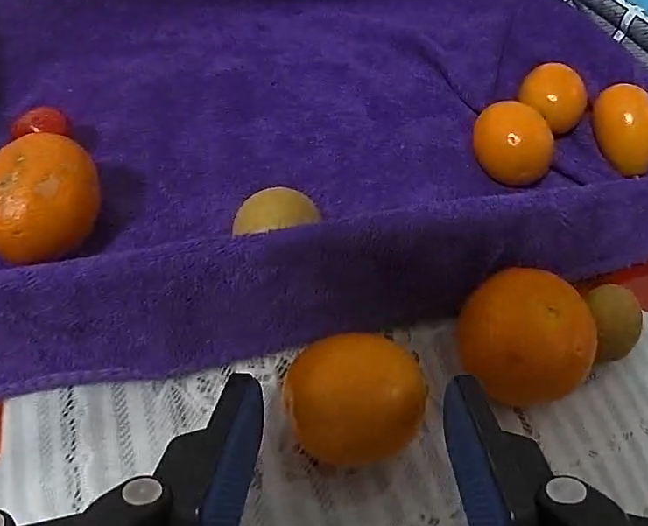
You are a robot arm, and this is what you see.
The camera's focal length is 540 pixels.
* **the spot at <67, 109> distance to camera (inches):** 8.0
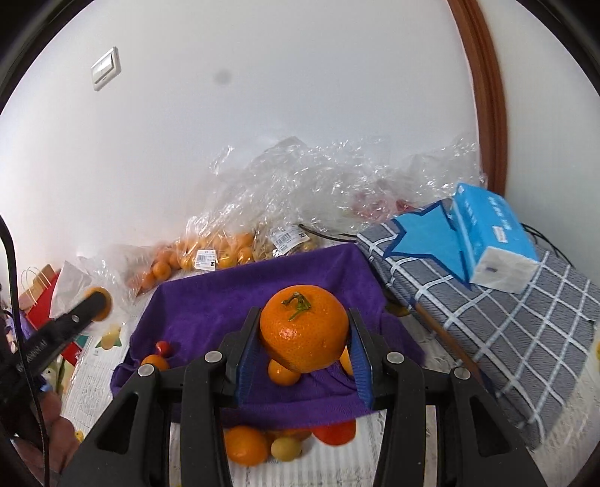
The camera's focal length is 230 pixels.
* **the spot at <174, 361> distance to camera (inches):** 9.6
